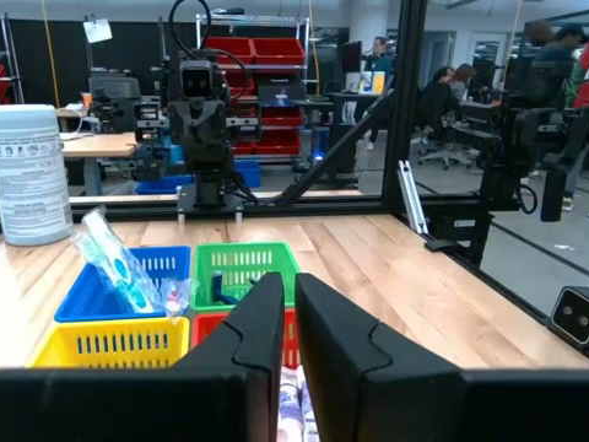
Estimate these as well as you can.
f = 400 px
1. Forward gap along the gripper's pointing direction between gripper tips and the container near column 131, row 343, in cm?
Still 18.2 cm.
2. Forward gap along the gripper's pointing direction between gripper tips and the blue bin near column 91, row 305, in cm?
Still 24.1 cm.
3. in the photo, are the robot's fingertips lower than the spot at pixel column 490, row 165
Yes.
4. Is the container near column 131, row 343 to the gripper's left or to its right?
Left, I think.
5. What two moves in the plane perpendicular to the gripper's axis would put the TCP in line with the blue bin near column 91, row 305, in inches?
To line the gripper up with the blue bin near column 91, row 305 in its own frame, it should move 6.7 in to the left and 5.9 in down.
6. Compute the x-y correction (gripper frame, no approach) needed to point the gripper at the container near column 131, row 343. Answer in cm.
The gripper should go 11.3 cm to the left and 15.1 cm down.
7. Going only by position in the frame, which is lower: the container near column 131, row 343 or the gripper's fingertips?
In the frame, the container near column 131, row 343 appears lower than the gripper's fingertips.
